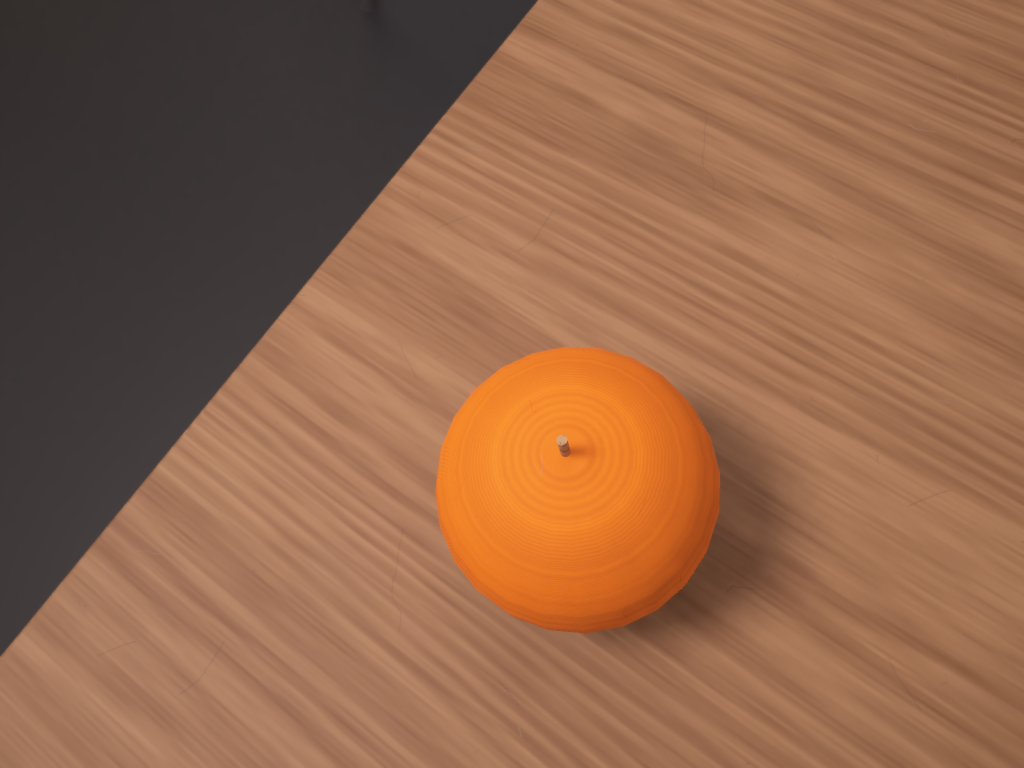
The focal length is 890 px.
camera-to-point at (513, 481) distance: 8.4 inches
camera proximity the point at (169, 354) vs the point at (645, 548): The point at (645, 548)
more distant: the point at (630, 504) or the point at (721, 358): The point at (721, 358)
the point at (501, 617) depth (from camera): 10.7 inches
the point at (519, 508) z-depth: 8.3 inches
